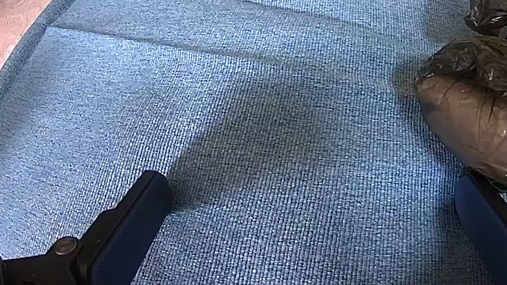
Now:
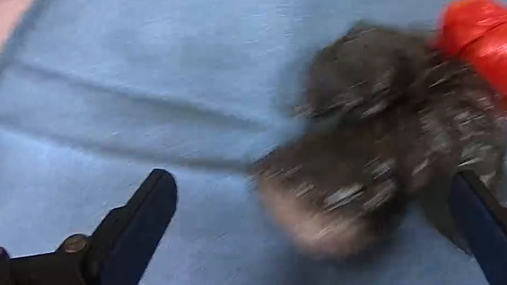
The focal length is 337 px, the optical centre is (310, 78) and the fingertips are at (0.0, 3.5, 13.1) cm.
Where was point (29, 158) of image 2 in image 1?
[109, 60]
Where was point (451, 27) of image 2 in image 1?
out of view
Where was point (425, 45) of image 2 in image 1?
out of view
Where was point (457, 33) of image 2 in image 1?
out of view
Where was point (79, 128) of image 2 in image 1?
[180, 31]
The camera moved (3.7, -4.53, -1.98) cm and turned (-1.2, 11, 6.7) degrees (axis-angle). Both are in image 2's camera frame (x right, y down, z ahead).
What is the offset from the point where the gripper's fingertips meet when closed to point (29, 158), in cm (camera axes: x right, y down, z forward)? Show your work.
Match in image 1: (109, 60)
Lens distortion: too large to triangulate
Depth ~ 14.3 cm
Right of the camera ~ -16.7 cm
Down from the camera ~ 4.8 cm
Offset = (right, down, depth) - fingertips = (-16.7, 4.8, 14.3) - (0.0, 3.5, 13.1) = (-16.7, 1.3, 1.2) cm
Between the fingers? no
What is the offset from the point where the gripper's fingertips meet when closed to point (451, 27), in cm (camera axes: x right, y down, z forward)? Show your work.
Match in image 1: out of view, so can't triangulate
Depth ~ 14.1 cm
Right of the camera ~ 6.3 cm
Down from the camera ~ -2.3 cm
Offset = (right, down, depth) - fingertips = (6.3, -2.3, 14.1) - (0.0, 3.5, 13.1) = (6.3, -5.8, 1.0) cm
Between the fingers? no
